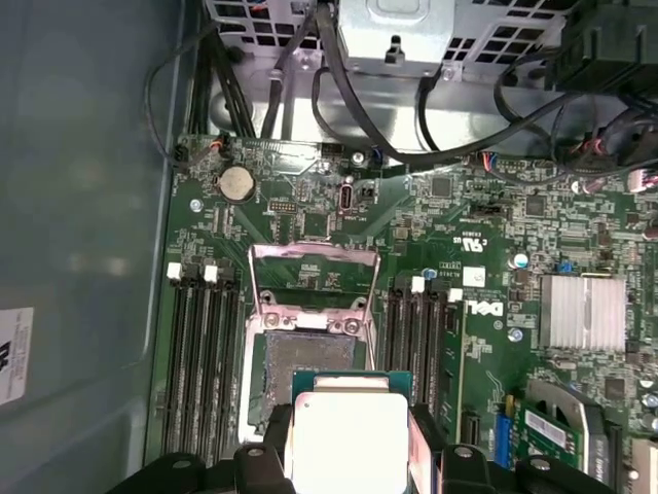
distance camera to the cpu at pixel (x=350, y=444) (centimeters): 15
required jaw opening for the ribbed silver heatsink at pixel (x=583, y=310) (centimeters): 5
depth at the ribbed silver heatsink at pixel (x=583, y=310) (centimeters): 23
